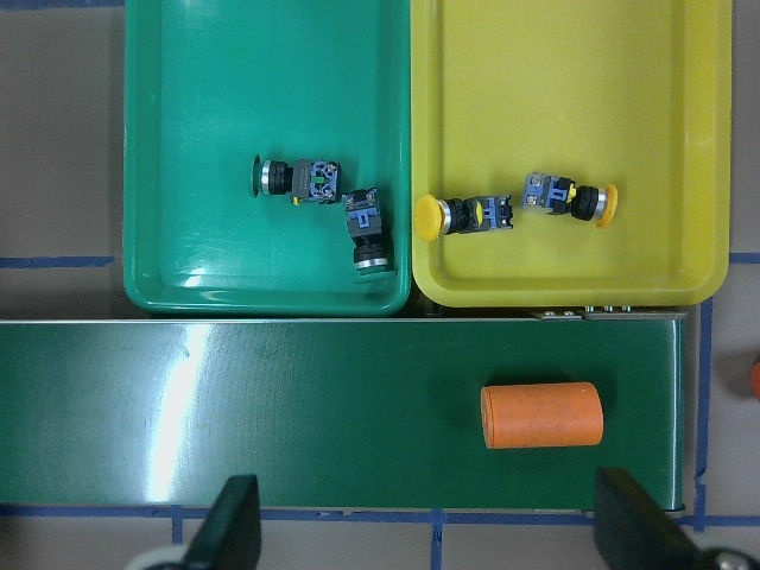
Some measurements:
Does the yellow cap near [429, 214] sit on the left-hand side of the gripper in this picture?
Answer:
no
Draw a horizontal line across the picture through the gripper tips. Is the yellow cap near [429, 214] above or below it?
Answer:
above
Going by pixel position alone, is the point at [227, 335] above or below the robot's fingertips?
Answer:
above
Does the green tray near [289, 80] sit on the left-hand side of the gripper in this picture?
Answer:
yes
